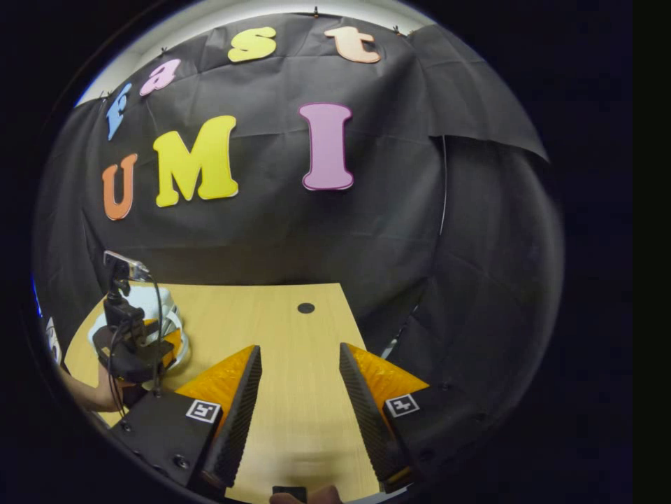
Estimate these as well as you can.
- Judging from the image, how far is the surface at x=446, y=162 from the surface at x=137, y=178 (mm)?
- 1316 mm
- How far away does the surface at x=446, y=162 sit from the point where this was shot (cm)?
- 87.1 cm
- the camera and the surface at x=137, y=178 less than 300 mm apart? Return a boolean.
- false
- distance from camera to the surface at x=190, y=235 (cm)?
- 75.4 cm
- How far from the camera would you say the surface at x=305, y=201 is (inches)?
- 31.1 in
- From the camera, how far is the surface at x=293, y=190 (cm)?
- 76.5 cm
